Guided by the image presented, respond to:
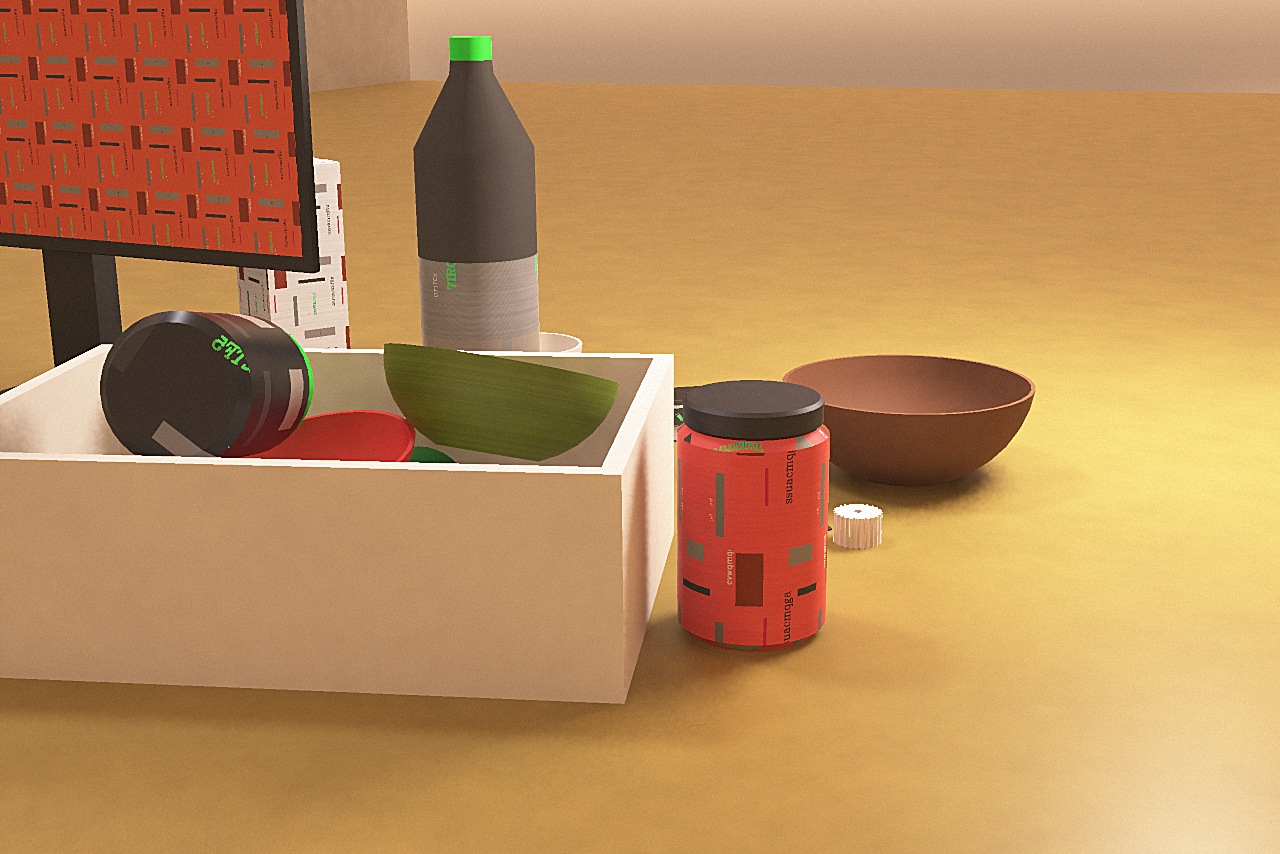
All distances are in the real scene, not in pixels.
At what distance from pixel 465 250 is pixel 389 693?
422 mm

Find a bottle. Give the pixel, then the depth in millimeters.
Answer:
(476,213), 1147 millimeters

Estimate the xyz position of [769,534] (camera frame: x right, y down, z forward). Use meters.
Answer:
(0.068, 0.056, 0.847)

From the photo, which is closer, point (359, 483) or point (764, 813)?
point (764, 813)

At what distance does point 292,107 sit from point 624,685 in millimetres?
562

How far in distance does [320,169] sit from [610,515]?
2.120ft

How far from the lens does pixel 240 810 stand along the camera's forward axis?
2.324ft

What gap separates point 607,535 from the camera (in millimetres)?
786

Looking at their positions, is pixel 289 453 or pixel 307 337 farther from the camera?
pixel 307 337

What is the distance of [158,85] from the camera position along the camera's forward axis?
1216 millimetres

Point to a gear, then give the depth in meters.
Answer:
(857, 526), 1.021 meters

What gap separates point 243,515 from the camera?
806 mm

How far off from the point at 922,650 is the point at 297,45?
0.624m

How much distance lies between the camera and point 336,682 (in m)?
0.825

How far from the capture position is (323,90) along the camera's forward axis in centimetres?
543.9

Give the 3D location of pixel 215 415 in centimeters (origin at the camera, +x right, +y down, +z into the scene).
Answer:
(-22.2, -0.6, 84.5)

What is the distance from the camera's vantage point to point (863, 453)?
43.91 inches

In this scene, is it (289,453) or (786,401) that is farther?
(289,453)

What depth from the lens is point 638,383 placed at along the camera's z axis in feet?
3.353
